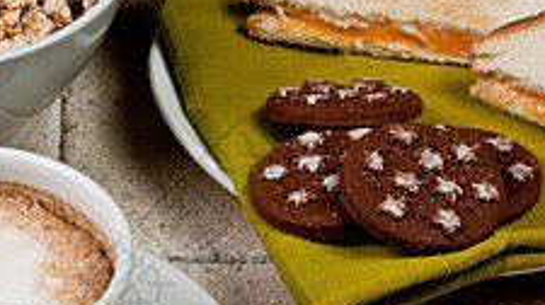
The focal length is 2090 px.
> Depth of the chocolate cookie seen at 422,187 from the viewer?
29.1 in
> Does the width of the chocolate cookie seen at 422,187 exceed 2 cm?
yes
